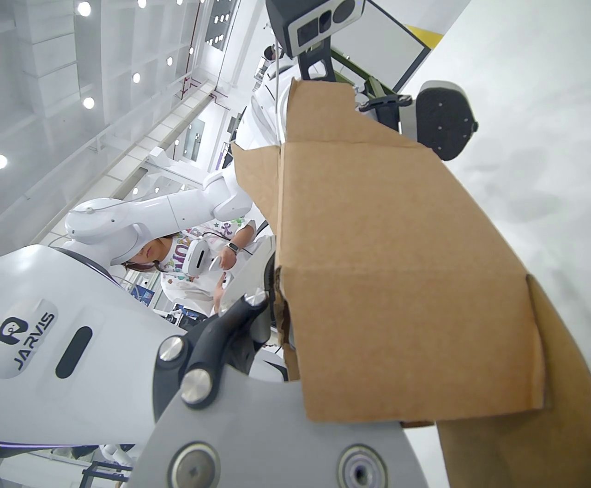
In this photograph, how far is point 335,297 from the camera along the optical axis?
6.1cm

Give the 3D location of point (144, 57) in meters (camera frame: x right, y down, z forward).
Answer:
(-3.387, -4.166, 4.862)

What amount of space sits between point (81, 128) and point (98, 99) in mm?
715

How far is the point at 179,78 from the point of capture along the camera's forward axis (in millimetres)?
6174

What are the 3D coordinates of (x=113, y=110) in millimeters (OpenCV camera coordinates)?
(-4025, -2855, 4813)

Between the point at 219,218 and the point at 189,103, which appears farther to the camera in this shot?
the point at 189,103

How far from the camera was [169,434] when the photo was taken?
49 mm

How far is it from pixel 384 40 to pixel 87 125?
5.94 meters

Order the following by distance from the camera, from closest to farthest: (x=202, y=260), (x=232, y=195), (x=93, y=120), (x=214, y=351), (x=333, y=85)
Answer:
(x=214, y=351) → (x=333, y=85) → (x=232, y=195) → (x=202, y=260) → (x=93, y=120)

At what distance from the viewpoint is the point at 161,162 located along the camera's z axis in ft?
18.77

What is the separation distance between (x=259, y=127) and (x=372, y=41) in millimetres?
1271

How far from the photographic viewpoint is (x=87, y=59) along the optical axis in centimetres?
380.5

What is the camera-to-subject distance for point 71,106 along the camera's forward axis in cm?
390.5

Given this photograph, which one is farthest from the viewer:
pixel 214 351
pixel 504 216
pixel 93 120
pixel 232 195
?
pixel 93 120

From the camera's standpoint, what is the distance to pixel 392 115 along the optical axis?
0.574ft

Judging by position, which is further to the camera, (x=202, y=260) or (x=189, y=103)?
(x=189, y=103)

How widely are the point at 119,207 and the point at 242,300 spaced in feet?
1.62

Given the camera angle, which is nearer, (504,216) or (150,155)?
(504,216)

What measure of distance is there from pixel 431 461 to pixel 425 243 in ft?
0.94

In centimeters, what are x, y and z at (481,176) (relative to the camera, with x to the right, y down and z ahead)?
(23.3, -7.0, 24.8)

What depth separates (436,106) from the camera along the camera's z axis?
14.9cm

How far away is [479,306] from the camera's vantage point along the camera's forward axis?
0.193ft
